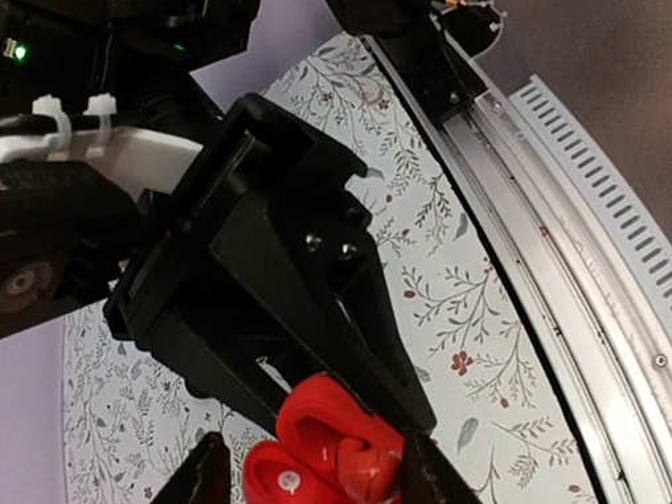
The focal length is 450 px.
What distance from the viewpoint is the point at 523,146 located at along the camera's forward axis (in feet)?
1.250

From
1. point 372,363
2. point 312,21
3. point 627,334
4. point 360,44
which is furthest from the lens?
point 312,21

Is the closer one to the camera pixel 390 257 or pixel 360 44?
pixel 390 257

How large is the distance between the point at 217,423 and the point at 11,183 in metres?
0.442

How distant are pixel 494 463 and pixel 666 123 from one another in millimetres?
315

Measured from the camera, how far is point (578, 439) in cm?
27.9

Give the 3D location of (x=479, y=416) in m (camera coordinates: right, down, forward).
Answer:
(0.112, 0.128, 0.325)

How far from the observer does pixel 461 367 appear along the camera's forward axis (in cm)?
34.8

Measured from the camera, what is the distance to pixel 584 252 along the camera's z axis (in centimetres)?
32.2

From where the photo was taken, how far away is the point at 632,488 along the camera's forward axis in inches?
9.50

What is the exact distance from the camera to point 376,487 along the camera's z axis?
0.328 feet

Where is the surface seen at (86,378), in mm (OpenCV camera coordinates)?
(-398, 211, 633)

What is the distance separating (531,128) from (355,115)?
0.694ft

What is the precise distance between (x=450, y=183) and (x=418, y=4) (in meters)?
0.175

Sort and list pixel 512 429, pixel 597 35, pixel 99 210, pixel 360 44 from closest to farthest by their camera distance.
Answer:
pixel 99 210, pixel 512 429, pixel 597 35, pixel 360 44

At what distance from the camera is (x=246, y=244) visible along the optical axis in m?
0.119

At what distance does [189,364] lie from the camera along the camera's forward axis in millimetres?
131

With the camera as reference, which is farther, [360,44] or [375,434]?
[360,44]

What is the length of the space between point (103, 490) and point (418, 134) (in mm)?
624

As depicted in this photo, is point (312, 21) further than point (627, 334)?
Yes

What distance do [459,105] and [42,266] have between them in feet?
1.386

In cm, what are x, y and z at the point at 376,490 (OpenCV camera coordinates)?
(1.0, 5.8, 10.0)

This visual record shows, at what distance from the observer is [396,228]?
428mm
